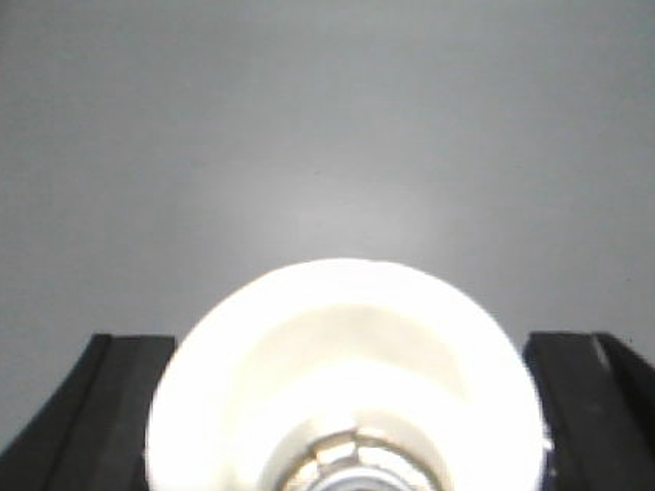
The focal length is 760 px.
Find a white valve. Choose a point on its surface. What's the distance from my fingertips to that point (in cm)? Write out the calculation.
Where the fingertips would meet: at (350, 372), depth ≈ 12.0 cm
White valve: at (345, 422), depth ≈ 10.8 cm
Ahead = object depth − fingertip depth = 10.8 − 12.0 = -1.2 cm
Right of the fingertips ≈ -0.1 cm
Down from the fingertips ≈ 0.4 cm
Straight-line distance = √(ahead² + right² + down²) = √((-1.2)² + (-0.1)² + 0.4²) = 1.3 cm
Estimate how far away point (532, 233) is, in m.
1.445
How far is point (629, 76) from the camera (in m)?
1.690
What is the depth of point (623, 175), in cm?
153.7
